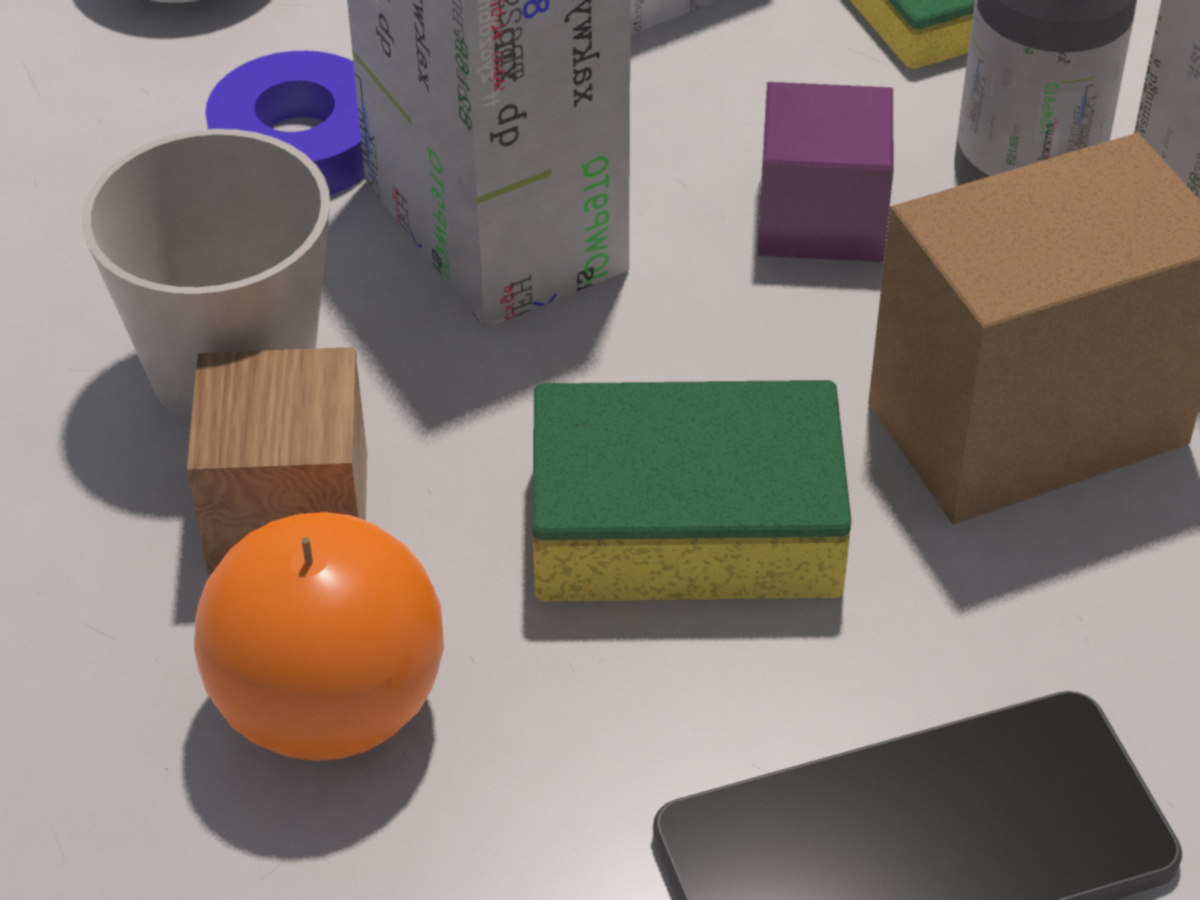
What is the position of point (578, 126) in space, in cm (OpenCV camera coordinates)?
(-0.8, -11.4, 84.1)

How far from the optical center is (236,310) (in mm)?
798

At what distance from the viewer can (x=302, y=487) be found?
0.777m

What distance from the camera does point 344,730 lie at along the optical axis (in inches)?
28.26

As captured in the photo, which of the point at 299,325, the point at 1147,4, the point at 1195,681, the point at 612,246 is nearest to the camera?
the point at 1195,681

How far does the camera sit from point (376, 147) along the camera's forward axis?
3.001 feet

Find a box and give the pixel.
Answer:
[1040, 326]

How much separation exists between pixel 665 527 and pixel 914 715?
0.328 ft

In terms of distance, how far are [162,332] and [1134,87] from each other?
42.1cm

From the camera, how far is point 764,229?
0.901 m

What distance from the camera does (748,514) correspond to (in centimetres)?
77.3

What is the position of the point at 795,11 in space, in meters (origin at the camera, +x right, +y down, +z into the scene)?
(0.083, -0.187, 1.017)

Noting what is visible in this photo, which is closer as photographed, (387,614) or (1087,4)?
(387,614)

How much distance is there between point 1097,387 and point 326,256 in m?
0.300

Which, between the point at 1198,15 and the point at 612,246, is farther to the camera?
the point at 612,246

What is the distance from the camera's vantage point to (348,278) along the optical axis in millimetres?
906

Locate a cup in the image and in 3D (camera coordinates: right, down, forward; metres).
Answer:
[210, 238], at (-0.142, -0.077, 0.867)

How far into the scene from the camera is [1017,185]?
2.607 ft

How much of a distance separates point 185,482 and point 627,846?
0.707 ft
